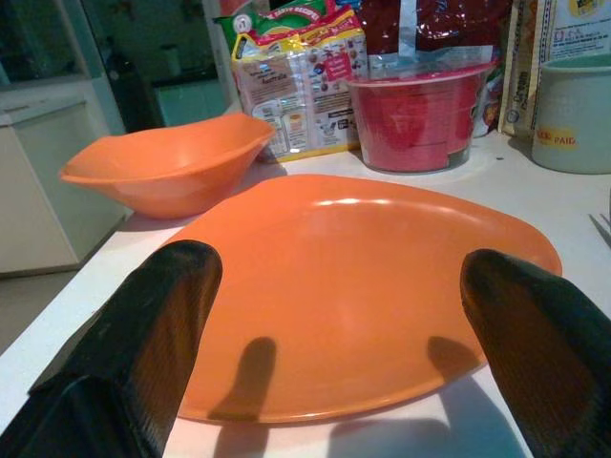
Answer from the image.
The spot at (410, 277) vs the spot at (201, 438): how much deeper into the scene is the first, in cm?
7.0
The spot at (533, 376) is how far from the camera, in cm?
7.3
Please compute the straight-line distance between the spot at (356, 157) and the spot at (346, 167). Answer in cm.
3.0
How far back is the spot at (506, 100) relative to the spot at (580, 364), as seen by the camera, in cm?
35.2
